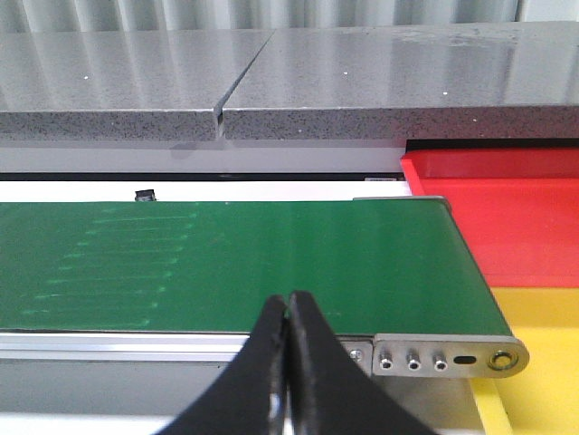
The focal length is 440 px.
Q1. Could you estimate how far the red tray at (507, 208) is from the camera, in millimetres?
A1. 483

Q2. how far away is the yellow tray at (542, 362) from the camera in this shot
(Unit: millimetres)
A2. 304

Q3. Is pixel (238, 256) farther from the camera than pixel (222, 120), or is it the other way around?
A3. pixel (222, 120)

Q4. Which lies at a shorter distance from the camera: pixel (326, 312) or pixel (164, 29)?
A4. pixel (326, 312)

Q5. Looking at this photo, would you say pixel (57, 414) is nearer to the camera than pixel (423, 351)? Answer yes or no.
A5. no

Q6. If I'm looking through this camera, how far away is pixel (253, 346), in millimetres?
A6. 86

